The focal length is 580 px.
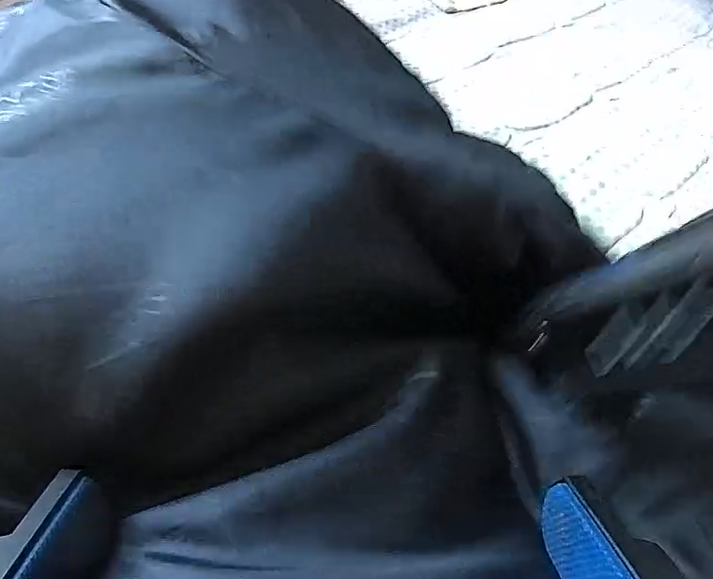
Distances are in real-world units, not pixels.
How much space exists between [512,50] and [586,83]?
5.8cm

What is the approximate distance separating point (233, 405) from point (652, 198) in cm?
21.0

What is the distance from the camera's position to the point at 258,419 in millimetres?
110

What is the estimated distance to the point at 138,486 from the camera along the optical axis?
10.1cm

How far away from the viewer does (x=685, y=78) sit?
30.6 cm

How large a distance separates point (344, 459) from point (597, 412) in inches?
2.44

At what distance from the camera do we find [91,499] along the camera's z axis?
9.2cm

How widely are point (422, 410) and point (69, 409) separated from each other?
71 millimetres

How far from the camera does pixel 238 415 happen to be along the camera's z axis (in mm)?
109

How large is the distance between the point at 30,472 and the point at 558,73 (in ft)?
1.082

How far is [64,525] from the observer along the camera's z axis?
0.271 ft

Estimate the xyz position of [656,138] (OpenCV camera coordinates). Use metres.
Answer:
(0.156, -0.080, 0.265)

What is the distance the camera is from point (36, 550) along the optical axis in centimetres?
7.5

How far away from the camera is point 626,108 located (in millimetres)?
284

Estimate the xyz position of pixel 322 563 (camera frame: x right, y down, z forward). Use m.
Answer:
(-0.005, 0.047, 0.091)

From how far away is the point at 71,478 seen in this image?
0.091 metres

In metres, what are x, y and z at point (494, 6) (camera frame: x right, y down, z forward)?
(0.108, -0.219, 0.400)
